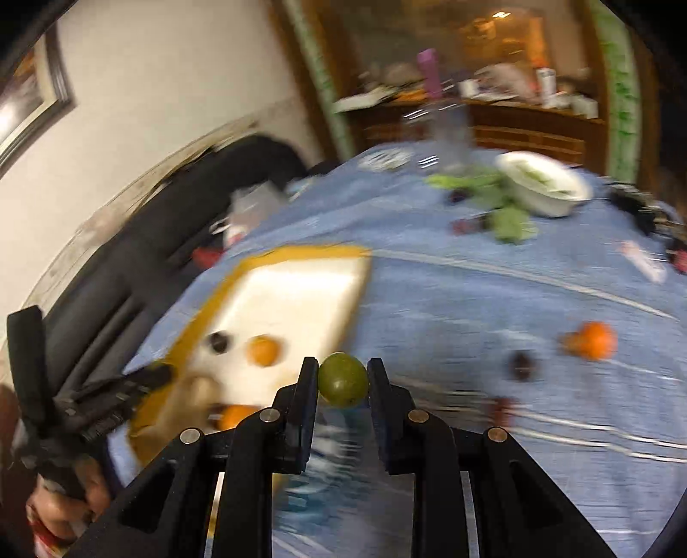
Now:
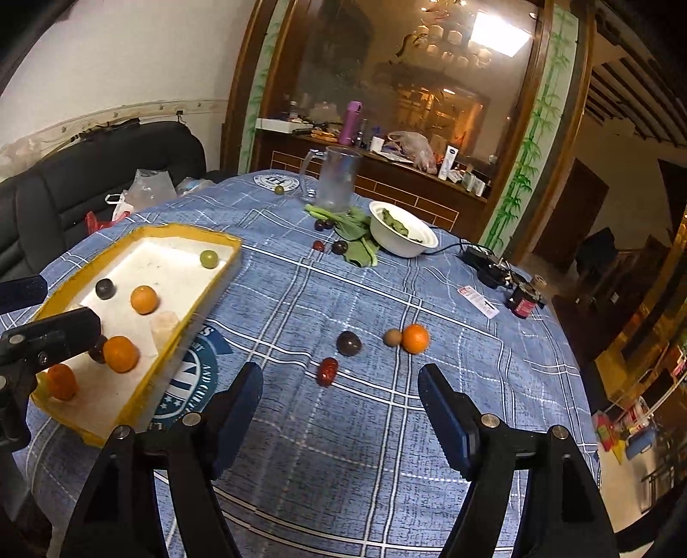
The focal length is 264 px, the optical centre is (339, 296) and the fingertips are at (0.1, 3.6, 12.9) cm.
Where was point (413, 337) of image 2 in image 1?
[598, 338]
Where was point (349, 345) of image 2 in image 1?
[527, 367]
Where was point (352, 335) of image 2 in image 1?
[527, 352]
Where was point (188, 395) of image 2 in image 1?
[333, 473]
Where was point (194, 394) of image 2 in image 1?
[341, 471]
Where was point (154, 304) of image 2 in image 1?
[278, 351]
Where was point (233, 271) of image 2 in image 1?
[361, 289]
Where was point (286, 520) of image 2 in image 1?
out of view
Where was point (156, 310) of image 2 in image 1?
[281, 358]
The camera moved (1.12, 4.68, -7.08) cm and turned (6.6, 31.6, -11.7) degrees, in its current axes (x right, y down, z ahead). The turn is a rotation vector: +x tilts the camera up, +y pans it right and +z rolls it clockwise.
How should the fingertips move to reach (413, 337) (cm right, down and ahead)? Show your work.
Same point in image 1: (598, 338)
Lens distortion: too large to triangulate
Depth by eye ≈ 29.5 cm
Right of the camera ≈ 8.6 cm
Down from the camera ≈ 4.7 cm
From the fingertips = (right, down, depth) − fingertips = (8.6, 4.7, 29.5) − (0.1, 3.6, 12.9) = (8.5, 1.1, 16.6) cm
Would the fingertips close on that exact spot? no
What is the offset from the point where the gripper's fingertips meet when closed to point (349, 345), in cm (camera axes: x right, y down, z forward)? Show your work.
Same point in image 1: (527, 367)
Lens distortion: too large to triangulate
Depth by eye ≈ 27.2 cm
Right of the camera ≈ 1.1 cm
Down from the camera ≈ 5.2 cm
From the fingertips = (right, down, depth) − fingertips = (1.1, 5.2, 27.2) − (0.1, 3.6, 12.9) = (1.0, 1.6, 14.3) cm
Would the fingertips close on that exact spot? no
